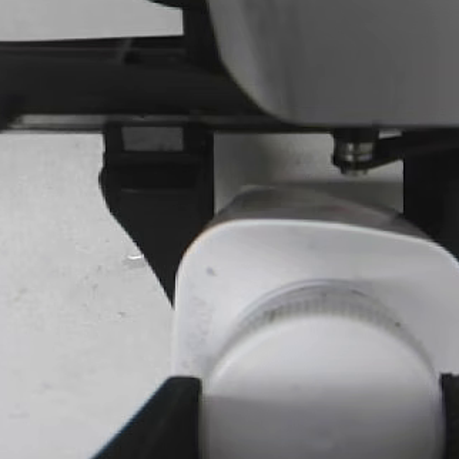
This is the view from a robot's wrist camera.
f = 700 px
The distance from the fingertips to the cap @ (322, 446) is 15 millimetres.
